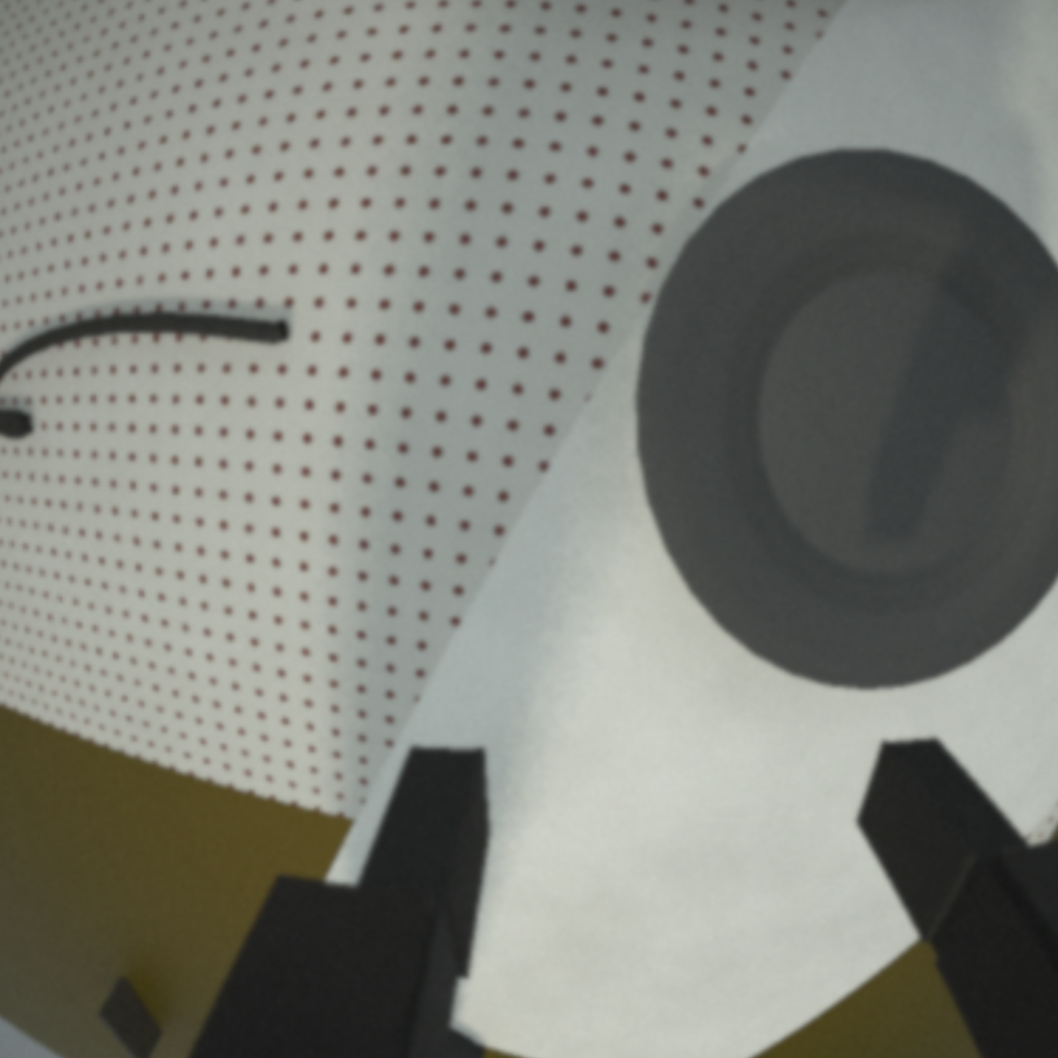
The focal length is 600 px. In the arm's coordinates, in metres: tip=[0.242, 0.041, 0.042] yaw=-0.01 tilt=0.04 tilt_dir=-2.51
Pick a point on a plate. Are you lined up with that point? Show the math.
Plate: at (867, 417)
Going straight down, the gripper lands at: (660, 661)
Offset right in the image ≈ 0.053 m
Offset up in the image ≈ 0.076 m
Image right, in the arm's axes = (cos(yaw), sin(yaw)) = (cos(-0.01), sin(-0.01)) = (1.000, -0.010)
Image up, in the arm's axes = (-sin(yaw), cos(yaw)) = (0.010, 1.000)
Move = offset right · image right + offset up · image up = 0.053 · (1.000, -0.010) + 0.076 · (0.010, 1.000) = (0.054, 0.075) m
Target = tip + move = (0.242, 0.041) + (0.054, 0.075) = (0.296, 0.116) m
Length of the move = √(0.054² + 0.075²) = 0.092 m
Lined up (within 0.02 m)? 0.092 ≥ 0.02, so no
